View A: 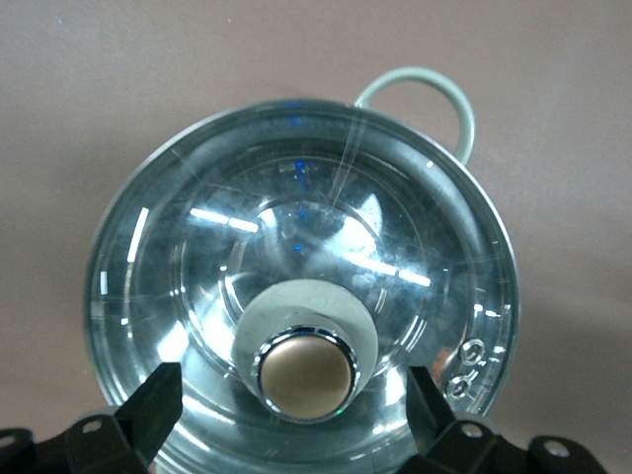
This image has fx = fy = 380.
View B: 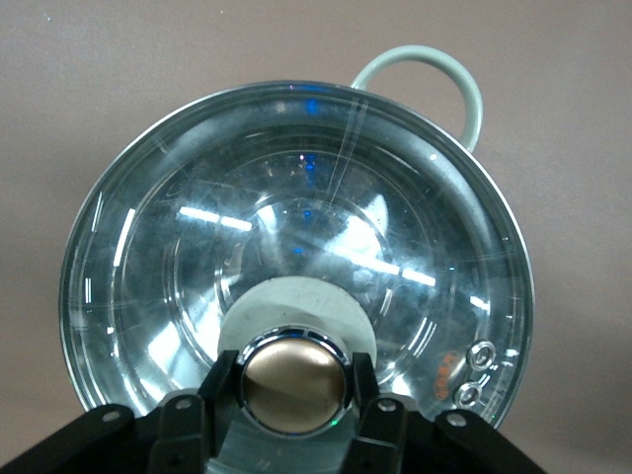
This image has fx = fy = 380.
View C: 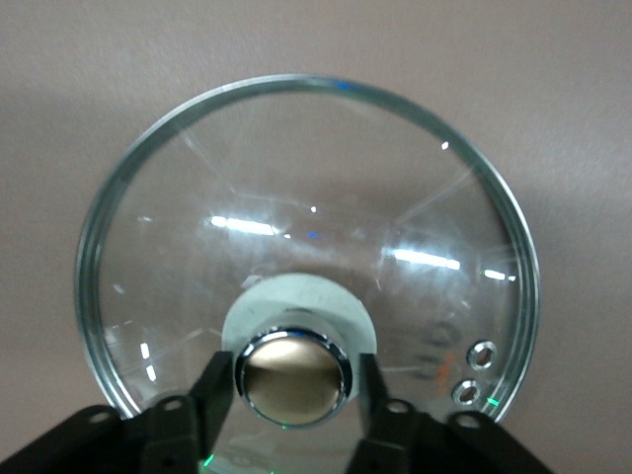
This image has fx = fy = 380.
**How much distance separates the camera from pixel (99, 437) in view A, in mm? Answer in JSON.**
{"answer_mm": 98}

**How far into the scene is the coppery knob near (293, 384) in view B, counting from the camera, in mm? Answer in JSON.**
{"answer_mm": 141}

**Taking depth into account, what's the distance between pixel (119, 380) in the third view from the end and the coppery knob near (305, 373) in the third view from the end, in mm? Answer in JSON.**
{"answer_mm": 128}

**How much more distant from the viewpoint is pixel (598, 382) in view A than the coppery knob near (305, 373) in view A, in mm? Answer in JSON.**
{"answer_mm": 217}

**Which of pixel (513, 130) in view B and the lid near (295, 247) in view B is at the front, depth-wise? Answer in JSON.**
{"answer": "lid near (295, 247) in view B"}

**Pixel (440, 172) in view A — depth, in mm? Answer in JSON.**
{"answer_mm": 203}

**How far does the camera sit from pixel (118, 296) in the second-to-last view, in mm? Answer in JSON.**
{"answer_mm": 202}

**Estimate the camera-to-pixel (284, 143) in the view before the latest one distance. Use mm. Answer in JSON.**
{"answer_mm": 191}

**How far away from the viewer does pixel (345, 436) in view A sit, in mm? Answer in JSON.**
{"answer_mm": 228}

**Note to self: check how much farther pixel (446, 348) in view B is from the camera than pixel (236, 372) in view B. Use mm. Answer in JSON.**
{"answer_mm": 59}

